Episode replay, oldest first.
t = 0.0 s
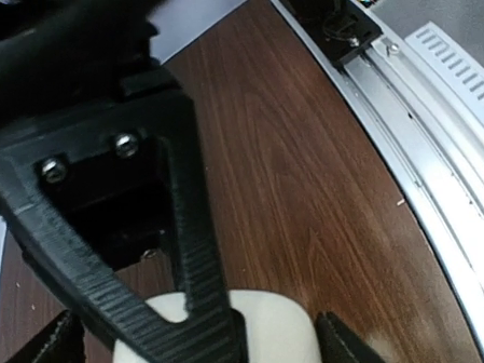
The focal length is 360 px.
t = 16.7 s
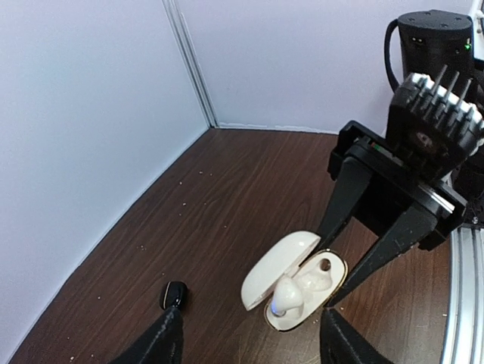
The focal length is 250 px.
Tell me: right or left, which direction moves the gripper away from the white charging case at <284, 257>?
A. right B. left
B. left
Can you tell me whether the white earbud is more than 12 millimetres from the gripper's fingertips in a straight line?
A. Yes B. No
A. Yes
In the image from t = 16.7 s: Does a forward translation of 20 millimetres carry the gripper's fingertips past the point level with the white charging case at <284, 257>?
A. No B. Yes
A. No
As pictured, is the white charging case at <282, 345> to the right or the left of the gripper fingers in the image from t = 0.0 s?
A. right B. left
A. right
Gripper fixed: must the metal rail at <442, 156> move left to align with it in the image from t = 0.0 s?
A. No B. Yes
B. Yes
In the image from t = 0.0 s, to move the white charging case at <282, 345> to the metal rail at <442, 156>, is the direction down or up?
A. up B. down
A. up
